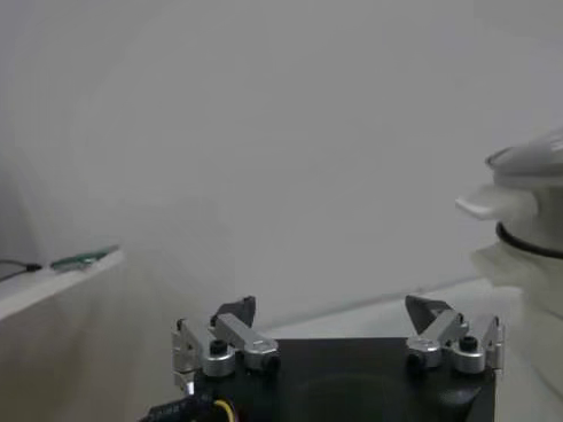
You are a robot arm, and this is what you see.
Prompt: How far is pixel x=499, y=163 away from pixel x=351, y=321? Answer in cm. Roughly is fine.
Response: around 36 centimetres

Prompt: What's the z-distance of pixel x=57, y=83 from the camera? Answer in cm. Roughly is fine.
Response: around 68 centimetres

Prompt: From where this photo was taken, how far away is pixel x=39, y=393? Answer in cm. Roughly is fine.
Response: around 76 centimetres

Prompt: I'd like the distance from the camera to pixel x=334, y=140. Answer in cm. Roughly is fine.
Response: around 62 centimetres

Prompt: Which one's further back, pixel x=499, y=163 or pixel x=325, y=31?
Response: pixel x=325, y=31

